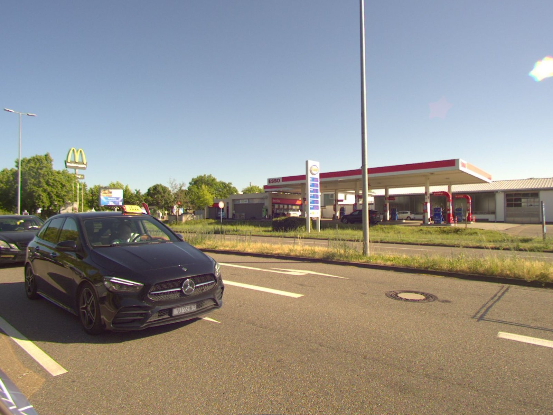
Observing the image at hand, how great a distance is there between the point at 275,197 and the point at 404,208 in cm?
2150

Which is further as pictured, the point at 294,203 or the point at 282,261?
the point at 294,203

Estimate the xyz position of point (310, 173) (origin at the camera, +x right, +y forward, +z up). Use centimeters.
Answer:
(310, 3138, 299)

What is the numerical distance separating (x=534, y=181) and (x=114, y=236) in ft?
205

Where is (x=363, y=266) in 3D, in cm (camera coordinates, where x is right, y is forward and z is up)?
(228, 910, -151)

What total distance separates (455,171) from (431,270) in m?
28.9

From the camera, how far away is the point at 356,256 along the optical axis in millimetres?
9981

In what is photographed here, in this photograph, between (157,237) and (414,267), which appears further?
(414,267)

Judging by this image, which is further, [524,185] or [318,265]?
[524,185]

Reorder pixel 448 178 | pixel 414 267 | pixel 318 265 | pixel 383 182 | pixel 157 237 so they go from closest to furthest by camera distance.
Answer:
pixel 157 237
pixel 414 267
pixel 318 265
pixel 448 178
pixel 383 182

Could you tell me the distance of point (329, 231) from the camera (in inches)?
1184

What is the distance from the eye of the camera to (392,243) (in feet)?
70.4

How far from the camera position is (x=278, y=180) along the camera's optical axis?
44680 millimetres

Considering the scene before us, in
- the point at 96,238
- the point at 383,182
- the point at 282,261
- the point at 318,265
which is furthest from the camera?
the point at 383,182

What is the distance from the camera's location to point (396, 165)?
34654 millimetres

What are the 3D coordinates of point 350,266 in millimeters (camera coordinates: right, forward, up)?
(1987, 9302, -1527)

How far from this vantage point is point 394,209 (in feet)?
155

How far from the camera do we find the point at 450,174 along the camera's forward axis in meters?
34.5

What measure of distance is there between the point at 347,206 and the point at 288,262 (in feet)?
182

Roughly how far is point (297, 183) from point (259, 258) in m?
32.1

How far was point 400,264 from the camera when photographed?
345 inches

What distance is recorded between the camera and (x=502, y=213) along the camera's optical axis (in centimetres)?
4870

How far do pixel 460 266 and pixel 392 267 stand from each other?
1.49 m
